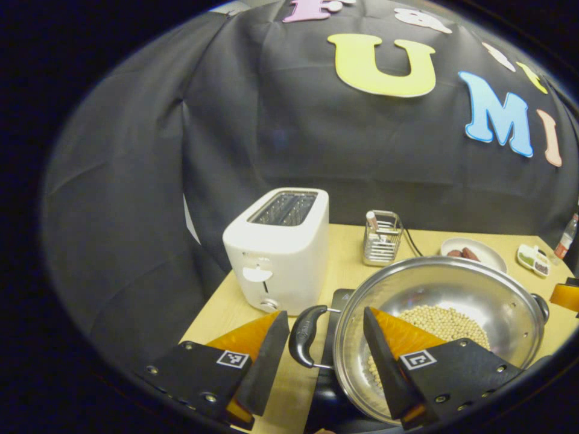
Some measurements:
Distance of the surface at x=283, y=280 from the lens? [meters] 0.237 meters
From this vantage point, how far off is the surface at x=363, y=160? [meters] 0.516 meters
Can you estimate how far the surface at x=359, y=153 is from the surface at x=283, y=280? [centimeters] 46.0 centimeters
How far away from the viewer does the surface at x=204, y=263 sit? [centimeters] 66.3 centimeters
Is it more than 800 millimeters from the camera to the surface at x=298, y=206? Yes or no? no
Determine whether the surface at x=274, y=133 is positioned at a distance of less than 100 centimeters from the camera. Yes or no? yes
